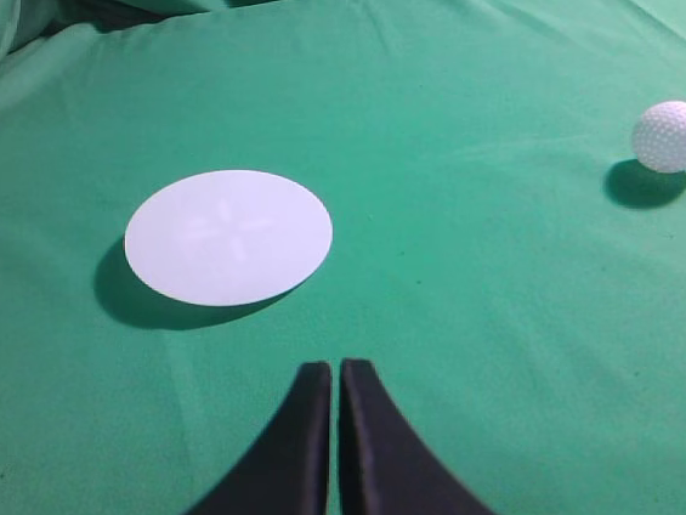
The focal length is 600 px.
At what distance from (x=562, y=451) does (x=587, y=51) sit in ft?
1.170

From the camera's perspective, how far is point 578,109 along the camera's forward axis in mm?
416

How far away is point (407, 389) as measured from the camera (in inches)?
10.34

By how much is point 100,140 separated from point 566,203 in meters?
0.336

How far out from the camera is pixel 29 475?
247 millimetres

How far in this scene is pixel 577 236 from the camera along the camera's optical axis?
324 millimetres

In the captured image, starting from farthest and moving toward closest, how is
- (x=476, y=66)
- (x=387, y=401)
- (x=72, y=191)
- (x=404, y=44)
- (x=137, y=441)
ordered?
1. (x=404, y=44)
2. (x=476, y=66)
3. (x=72, y=191)
4. (x=137, y=441)
5. (x=387, y=401)

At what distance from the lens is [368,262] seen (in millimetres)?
325

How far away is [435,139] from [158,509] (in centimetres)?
28.6

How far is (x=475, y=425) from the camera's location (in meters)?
0.247

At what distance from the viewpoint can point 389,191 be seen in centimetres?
37.2

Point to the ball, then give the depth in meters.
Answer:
[673, 135], 0.333 meters

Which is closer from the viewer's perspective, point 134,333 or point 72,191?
point 134,333

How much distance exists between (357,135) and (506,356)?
21.2 centimetres

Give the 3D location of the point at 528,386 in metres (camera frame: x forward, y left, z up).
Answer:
(0.258, -0.079, -0.055)

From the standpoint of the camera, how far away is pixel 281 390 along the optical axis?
0.880 ft

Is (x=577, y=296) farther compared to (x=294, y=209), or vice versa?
(x=294, y=209)

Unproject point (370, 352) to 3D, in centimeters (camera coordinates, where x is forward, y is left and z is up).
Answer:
(27.9, -1.3, -4.4)
